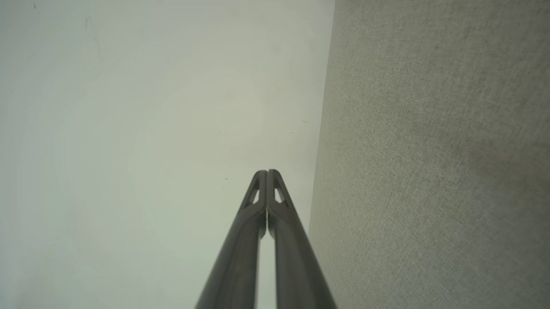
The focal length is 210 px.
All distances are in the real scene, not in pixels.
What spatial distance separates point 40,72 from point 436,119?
2.261 ft

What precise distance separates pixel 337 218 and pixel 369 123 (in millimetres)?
156

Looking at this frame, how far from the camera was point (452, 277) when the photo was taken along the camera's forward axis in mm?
137

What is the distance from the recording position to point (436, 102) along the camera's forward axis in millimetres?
145

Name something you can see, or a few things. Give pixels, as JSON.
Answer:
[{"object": "wall", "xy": [150, 129]}]

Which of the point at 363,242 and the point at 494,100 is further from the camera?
the point at 363,242

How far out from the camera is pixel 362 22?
0.785 feet

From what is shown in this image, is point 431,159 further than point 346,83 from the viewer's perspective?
No

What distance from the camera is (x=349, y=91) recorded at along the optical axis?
27.8 centimetres

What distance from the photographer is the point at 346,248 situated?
0.959 ft

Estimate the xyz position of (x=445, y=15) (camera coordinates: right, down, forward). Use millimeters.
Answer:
(115, -104, 134)

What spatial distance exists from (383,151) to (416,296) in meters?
0.128

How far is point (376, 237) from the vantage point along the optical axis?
220 mm

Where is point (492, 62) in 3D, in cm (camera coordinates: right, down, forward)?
(11.9, -6.0, 10.8)

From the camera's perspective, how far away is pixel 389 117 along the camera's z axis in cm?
19.4

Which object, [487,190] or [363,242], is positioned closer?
[487,190]

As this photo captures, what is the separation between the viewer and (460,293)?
131 mm

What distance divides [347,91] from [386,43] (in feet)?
0.292
